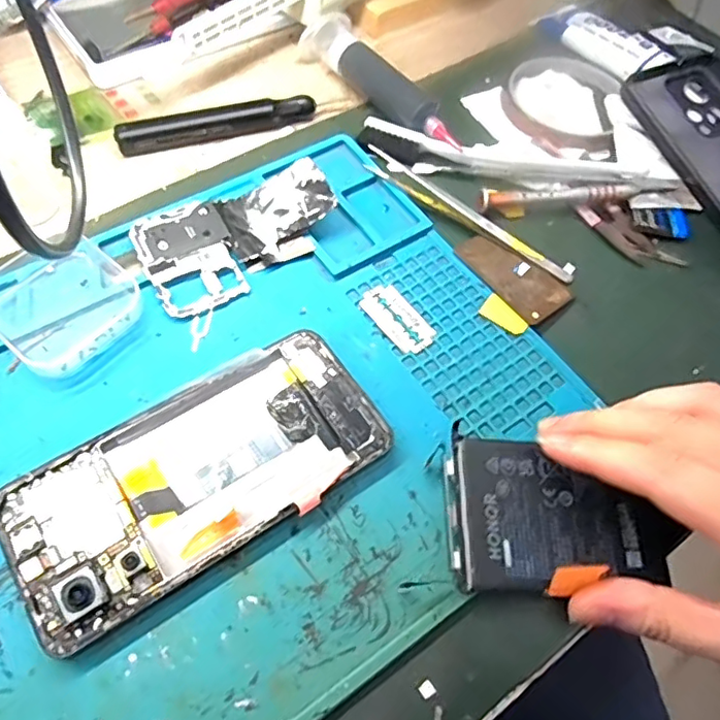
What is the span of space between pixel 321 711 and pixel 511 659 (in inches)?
3.01

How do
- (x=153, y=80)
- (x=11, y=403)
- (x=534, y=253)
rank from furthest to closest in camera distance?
1. (x=153, y=80)
2. (x=534, y=253)
3. (x=11, y=403)

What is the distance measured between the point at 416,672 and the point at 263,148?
29.4 cm

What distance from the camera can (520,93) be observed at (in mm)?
404

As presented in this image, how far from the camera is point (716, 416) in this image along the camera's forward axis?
0.24m

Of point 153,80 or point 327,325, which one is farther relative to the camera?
point 153,80

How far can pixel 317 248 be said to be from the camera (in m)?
0.31

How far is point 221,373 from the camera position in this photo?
26.4 cm

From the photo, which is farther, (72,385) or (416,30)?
(416,30)

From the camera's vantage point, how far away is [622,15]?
469 millimetres

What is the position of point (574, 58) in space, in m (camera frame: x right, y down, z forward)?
(0.149, -0.212, 0.417)

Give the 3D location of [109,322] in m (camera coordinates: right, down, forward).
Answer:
(-0.122, -0.018, 0.274)

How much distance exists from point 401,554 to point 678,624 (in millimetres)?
102

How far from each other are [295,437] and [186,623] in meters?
0.09

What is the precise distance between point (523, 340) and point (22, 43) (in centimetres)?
38.2

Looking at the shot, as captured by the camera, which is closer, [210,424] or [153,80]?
[210,424]

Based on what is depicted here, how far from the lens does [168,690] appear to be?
21.0cm

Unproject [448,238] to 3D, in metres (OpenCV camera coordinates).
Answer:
(0.049, -0.069, 0.334)

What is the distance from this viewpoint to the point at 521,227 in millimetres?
341

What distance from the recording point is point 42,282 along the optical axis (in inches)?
11.00

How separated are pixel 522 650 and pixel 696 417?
114mm

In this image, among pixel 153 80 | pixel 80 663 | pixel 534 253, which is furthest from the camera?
pixel 153 80

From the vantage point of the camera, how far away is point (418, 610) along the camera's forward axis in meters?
0.23
